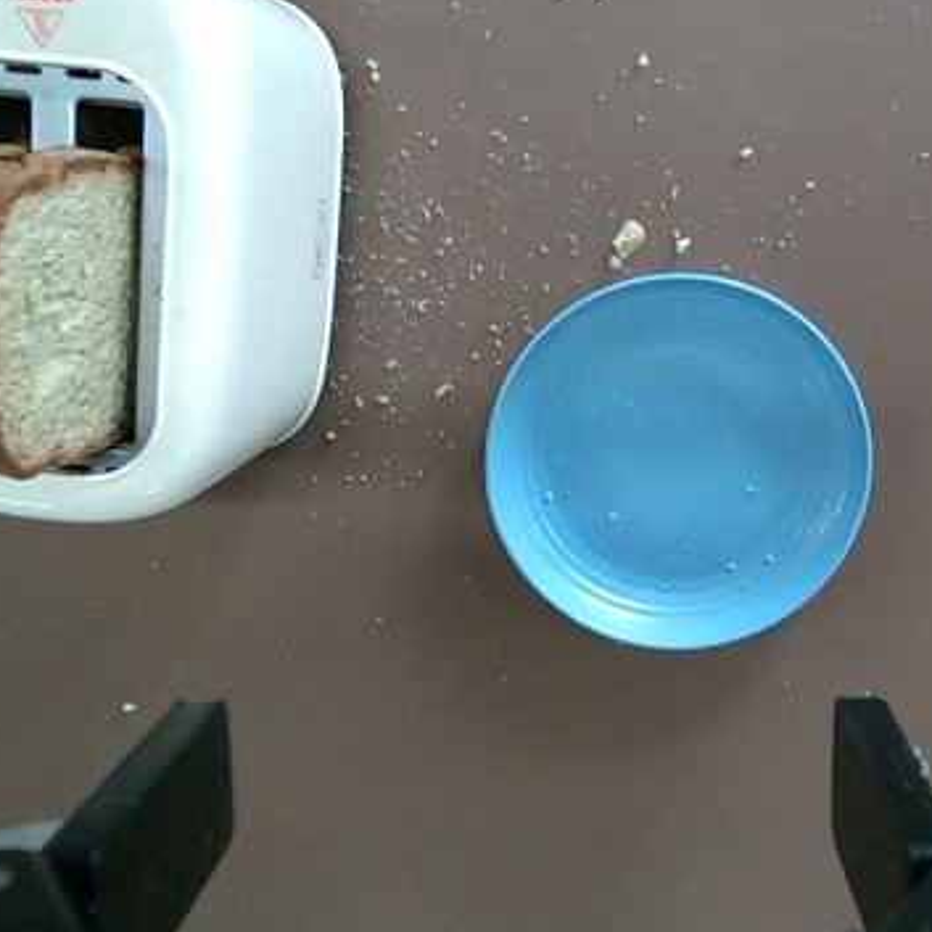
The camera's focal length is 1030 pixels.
- Treated as a south-up map, would the slice located at 38,267 lie to the south of the white toaster located at 38,33?
- No.
- Someone directly in front of the camera, looking back at it, wants to face the blue plate located at 682,434. Should they turn left or right?
- Left.
